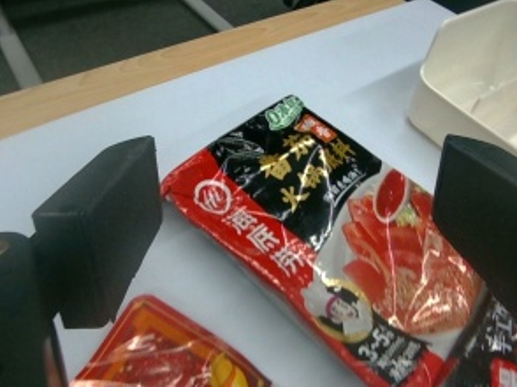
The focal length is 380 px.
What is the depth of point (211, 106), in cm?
34.1
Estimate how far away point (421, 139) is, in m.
0.352
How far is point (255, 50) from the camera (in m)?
0.433
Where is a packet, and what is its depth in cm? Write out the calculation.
Position in the image: (317, 215)
Edges: (227, 132), (454, 340)
Apparent size = √((454 - 227)² + (340 - 132)²) = 308 px
Real size ≈ 19.3 cm
Depth = focal length · real size / apparent size = 380 · 19.3 / 308 = 23.8 cm
